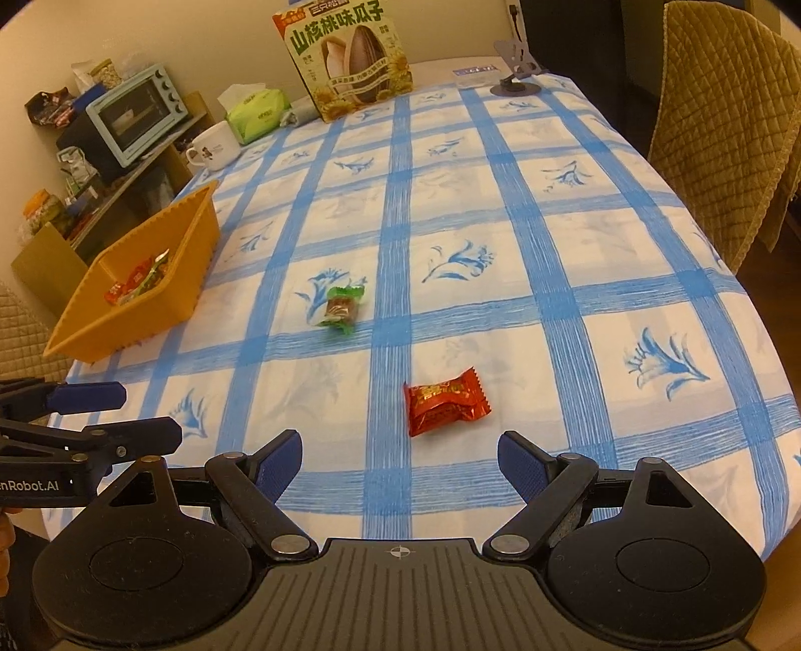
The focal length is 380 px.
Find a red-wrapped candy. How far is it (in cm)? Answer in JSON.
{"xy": [435, 405], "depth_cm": 20.6}
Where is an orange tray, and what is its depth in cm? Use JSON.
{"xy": [93, 328], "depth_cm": 30.2}
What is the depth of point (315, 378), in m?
0.262
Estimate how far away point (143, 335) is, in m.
0.357
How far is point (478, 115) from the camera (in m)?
0.460
